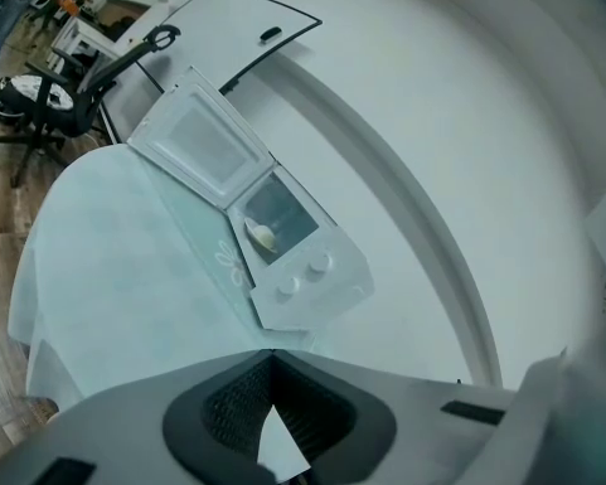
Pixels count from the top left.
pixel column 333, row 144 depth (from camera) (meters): 1.018
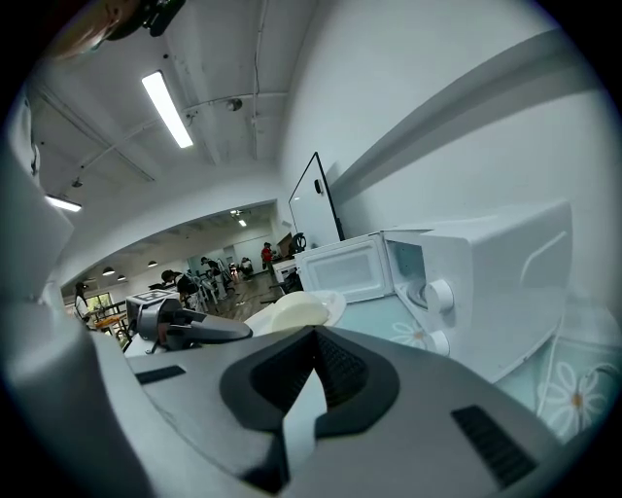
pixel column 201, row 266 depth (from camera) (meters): 3.953
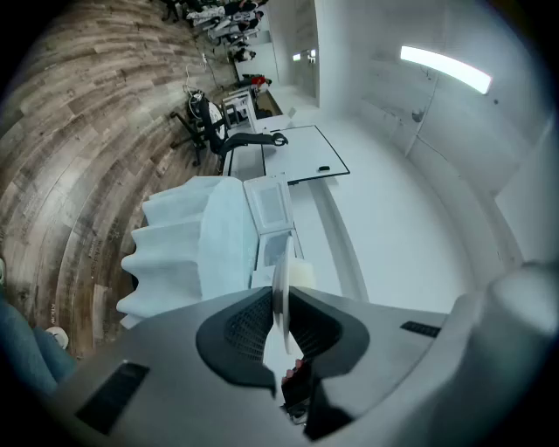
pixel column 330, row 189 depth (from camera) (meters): 1.364
